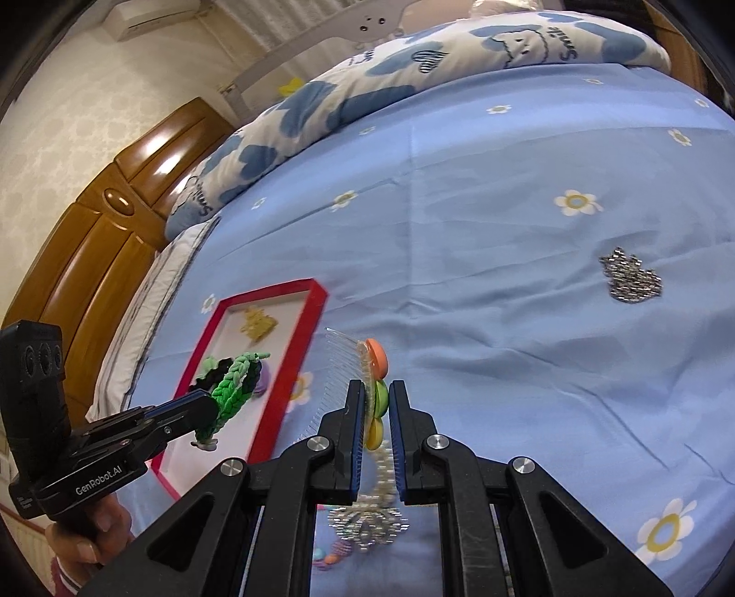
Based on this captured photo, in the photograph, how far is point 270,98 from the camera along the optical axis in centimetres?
120.2

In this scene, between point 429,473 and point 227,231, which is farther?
point 227,231

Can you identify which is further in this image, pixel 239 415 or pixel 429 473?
pixel 239 415

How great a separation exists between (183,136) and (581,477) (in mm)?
1786

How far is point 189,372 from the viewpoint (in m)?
0.341

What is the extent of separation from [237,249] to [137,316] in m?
0.388

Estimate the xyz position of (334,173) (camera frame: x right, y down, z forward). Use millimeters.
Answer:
(-78, -281, 506)

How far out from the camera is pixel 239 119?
1297 mm

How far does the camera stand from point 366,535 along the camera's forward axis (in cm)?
14.4

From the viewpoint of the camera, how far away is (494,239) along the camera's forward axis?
0.240 meters

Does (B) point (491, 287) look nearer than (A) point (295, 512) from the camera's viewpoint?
No

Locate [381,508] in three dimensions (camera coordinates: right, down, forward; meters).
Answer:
(0.005, 0.125, 0.152)

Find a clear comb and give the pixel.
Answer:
[367,383]

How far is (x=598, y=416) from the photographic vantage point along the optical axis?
123 millimetres

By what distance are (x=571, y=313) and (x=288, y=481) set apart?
0.204 m

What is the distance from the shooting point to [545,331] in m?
0.173

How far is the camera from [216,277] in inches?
20.60

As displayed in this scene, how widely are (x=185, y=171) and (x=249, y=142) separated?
64.3 centimetres
